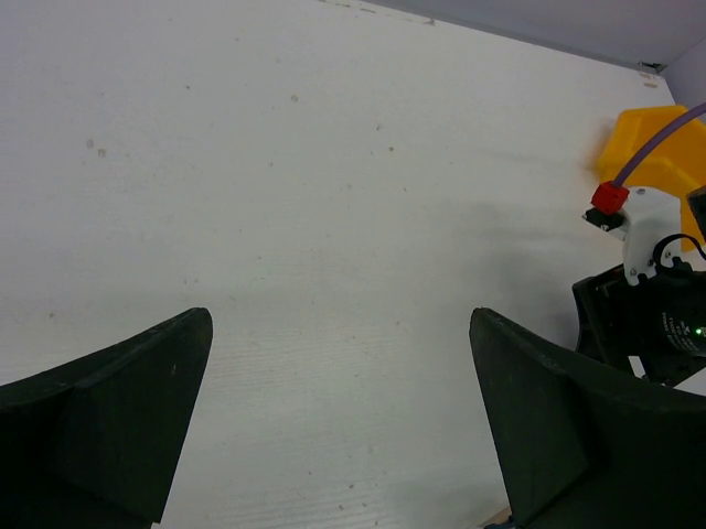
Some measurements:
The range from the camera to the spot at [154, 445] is 4.3 inches.
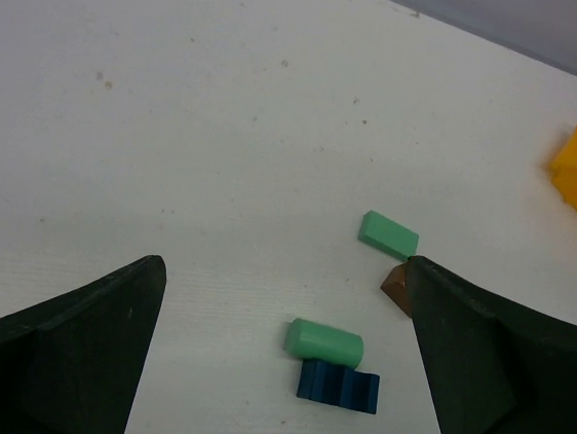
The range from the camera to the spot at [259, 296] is 13.4 inches.
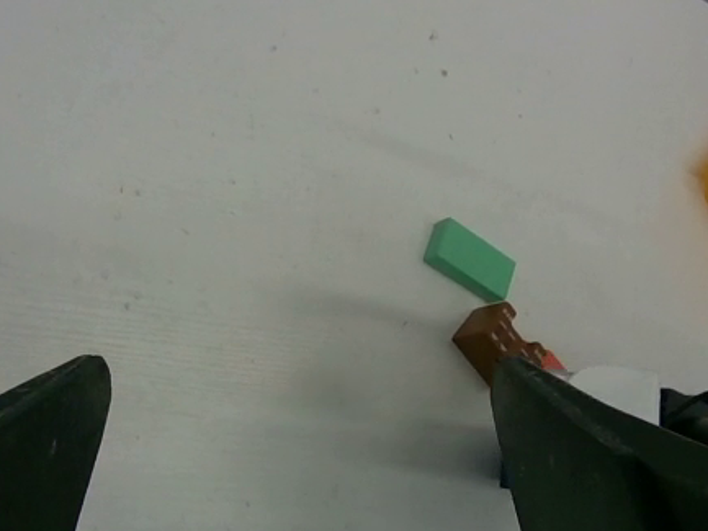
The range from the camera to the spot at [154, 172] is 12.8 inches.
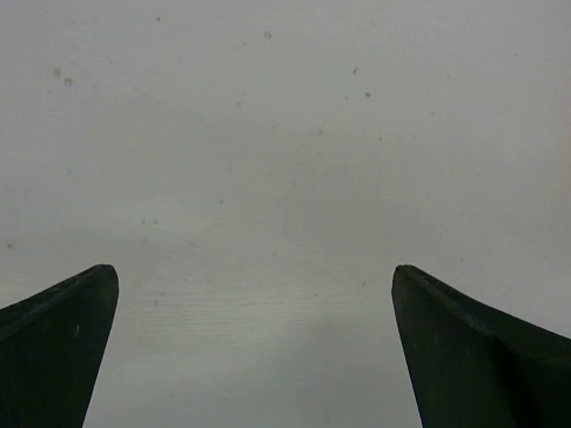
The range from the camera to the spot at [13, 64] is 13.4 inches.
